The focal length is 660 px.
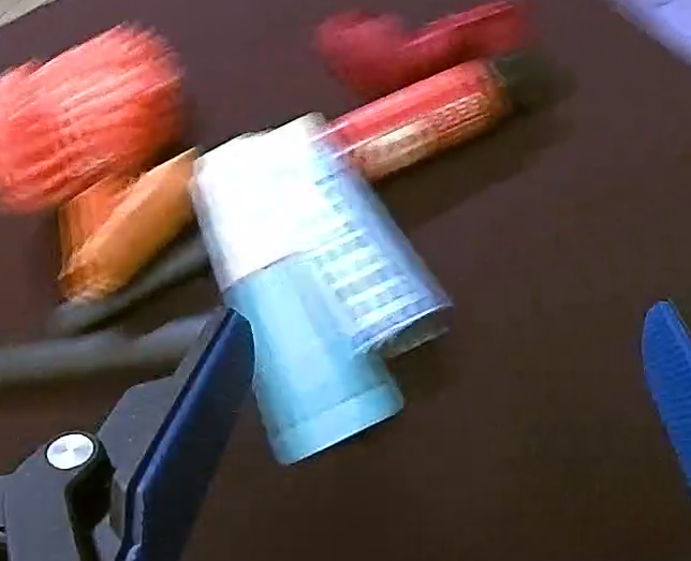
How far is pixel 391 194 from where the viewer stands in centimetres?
19.7

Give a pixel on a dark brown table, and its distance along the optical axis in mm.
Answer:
(544, 499), 134 mm

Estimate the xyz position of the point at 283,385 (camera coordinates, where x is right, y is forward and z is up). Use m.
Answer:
(-0.015, 0.157, -0.025)

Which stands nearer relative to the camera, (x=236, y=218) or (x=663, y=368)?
(x=663, y=368)

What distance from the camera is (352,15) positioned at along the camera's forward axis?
10.62 inches

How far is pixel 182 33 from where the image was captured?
0.967 feet

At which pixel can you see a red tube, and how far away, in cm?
[426, 117], 18.9 cm

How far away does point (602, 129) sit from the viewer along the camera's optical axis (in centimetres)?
19.3

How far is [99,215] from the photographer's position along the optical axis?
183 mm

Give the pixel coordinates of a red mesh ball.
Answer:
(72, 117)

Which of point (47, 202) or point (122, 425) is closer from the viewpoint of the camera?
point (122, 425)

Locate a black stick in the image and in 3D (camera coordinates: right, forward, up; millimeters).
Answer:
(83, 358), at (-75, 179, -25)

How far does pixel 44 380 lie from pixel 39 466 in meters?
0.117

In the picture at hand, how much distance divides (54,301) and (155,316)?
4.4 centimetres

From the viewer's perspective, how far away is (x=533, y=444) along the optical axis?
142mm

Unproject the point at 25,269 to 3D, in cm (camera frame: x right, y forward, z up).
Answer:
(-11.5, 21.8, -0.1)

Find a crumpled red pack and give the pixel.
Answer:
[415, 38]

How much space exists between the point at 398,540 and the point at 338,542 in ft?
0.044

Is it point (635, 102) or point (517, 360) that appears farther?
point (635, 102)

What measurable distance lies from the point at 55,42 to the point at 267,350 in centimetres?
26.5

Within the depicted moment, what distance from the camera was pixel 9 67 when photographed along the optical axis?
0.326m

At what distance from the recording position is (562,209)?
17.8 centimetres

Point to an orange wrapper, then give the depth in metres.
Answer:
[116,235], 0.178 metres
